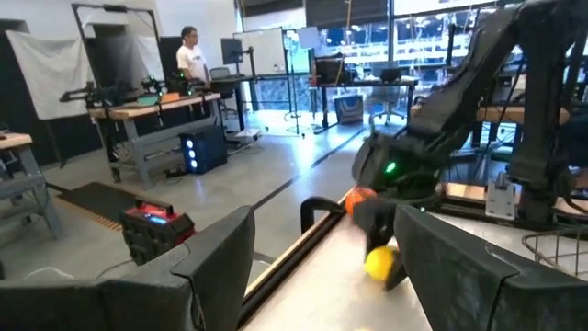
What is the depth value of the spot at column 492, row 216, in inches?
about 23.8 in
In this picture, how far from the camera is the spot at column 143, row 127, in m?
about 3.270 m
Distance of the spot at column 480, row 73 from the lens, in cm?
about 40.5 cm
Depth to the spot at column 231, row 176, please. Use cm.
about 332.0 cm
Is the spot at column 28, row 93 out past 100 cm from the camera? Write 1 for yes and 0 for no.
1
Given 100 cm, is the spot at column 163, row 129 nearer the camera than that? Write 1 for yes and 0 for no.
0
